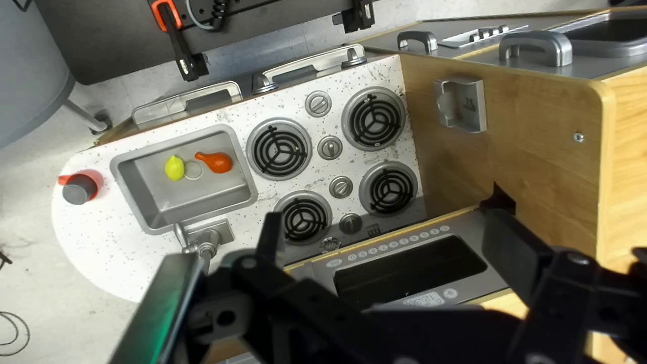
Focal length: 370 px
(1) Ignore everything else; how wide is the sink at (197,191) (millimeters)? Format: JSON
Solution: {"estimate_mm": 248}
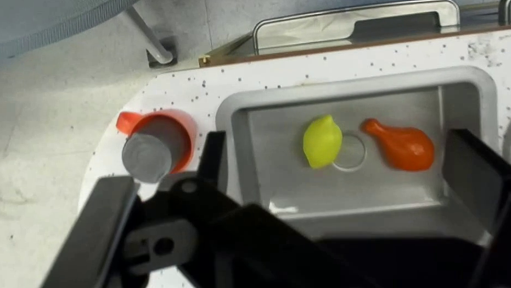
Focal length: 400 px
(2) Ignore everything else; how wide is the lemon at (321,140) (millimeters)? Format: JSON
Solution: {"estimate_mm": 42}
